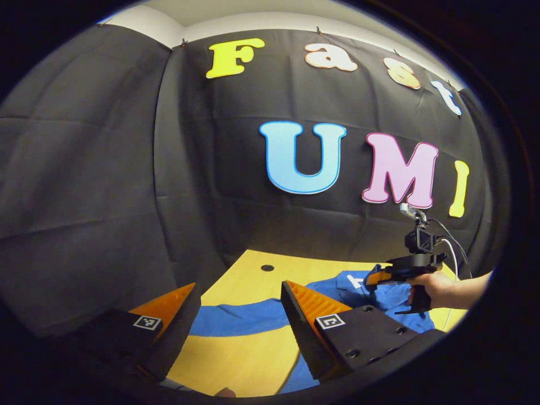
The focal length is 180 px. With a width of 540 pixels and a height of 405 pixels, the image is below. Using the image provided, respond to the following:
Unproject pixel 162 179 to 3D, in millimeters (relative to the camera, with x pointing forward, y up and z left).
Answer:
(607, 106, 414)

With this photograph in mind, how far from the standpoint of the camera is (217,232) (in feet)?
2.612

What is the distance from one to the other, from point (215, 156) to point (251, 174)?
177mm

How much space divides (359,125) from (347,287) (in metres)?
0.653

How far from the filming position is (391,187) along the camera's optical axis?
0.598 metres

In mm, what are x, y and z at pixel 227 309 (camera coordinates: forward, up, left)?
(376, -310, 96)

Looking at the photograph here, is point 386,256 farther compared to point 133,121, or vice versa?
point 386,256

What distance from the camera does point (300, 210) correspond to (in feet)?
2.304

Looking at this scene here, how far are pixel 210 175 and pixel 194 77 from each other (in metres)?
0.554

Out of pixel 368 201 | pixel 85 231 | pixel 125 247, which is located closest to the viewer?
pixel 85 231

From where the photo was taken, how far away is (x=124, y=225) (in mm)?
465

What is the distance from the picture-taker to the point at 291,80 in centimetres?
55.6

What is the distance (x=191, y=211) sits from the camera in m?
0.703

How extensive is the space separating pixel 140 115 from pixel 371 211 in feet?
3.318

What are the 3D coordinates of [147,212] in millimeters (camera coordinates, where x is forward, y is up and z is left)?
(559, -40, 454)

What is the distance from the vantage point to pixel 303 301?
0.105 meters

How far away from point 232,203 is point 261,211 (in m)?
0.130

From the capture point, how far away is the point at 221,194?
74.2 centimetres

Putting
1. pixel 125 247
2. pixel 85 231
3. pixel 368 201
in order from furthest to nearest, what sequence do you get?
pixel 368 201, pixel 125 247, pixel 85 231

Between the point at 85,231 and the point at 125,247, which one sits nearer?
the point at 85,231

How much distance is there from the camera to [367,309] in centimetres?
7.5

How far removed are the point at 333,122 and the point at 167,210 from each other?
750mm

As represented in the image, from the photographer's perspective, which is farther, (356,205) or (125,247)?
(356,205)
